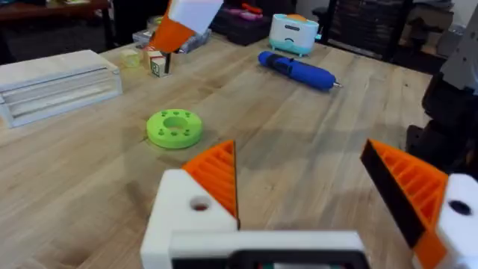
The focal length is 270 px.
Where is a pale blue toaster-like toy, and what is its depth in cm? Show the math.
Location: (294, 30)
Edge pixels: (271, 28), (314, 39)
Size in pixels = sqrt((314 - 271)**2 + (39 - 28)**2) = 44 px
Physical size ~ 12.8 cm
Depth = focal length * physical size / size in pixels = 270 * 12.8 / 44 = 78.5 cm
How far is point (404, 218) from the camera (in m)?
0.154
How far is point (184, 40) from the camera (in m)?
0.237
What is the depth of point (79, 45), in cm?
278.8
